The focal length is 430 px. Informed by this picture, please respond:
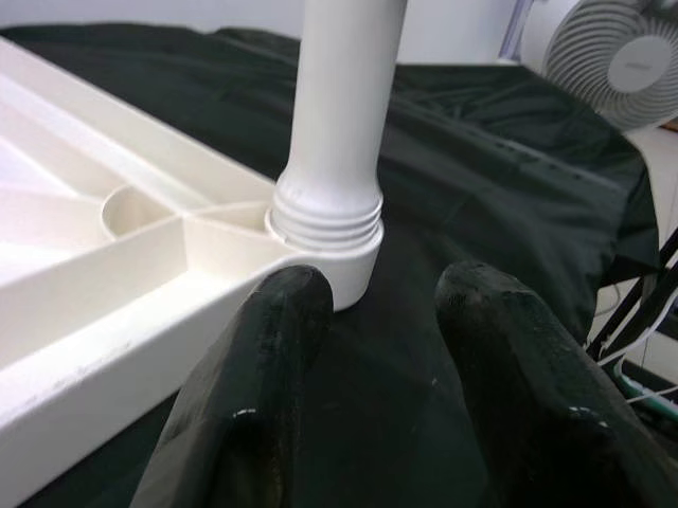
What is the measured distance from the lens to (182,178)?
24.1 centimetres

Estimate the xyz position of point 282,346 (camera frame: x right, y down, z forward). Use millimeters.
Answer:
(-9, 15, 67)

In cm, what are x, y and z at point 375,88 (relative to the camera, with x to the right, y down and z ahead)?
(1.1, -5.9, 15.3)

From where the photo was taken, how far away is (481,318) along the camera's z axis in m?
0.076

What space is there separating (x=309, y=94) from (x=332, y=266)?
0.218 ft

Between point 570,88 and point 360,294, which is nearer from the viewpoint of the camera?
point 360,294

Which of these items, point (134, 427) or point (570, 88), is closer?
point (134, 427)

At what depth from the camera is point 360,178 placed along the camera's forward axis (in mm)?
171

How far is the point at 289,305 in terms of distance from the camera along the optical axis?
78 mm

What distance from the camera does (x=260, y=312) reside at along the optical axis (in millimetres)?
73

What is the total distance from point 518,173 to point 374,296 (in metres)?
0.208

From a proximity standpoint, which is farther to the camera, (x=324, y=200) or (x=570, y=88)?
(x=570, y=88)

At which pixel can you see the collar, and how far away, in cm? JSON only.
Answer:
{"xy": [325, 217], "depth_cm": 17.2}

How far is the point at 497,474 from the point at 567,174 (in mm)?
353

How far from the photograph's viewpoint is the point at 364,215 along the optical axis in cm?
17.8

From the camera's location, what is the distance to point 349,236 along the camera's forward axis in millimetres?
177

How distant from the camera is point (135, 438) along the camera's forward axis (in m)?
0.137

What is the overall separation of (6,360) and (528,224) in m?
0.276
